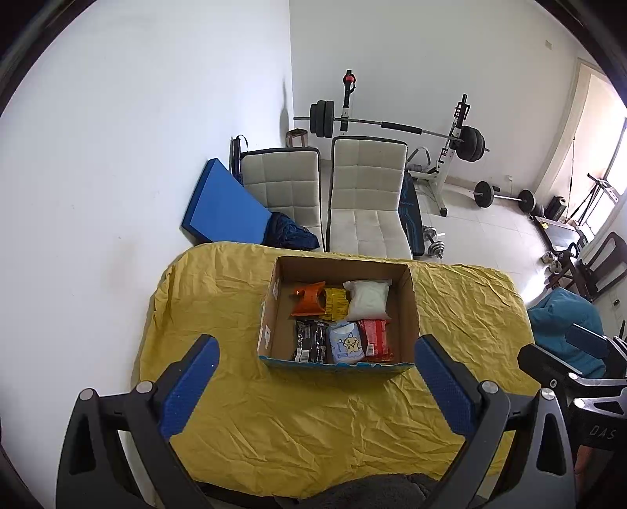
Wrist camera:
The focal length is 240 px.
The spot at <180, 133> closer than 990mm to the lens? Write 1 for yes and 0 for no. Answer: 1
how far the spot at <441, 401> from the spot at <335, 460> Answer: 471mm
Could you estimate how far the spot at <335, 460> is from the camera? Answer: 387mm
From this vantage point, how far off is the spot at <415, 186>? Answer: 2138mm
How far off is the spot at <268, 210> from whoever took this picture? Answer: 1132mm
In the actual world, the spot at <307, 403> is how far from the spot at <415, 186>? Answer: 2234mm
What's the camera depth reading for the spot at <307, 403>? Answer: 467mm
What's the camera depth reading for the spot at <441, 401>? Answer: 79mm
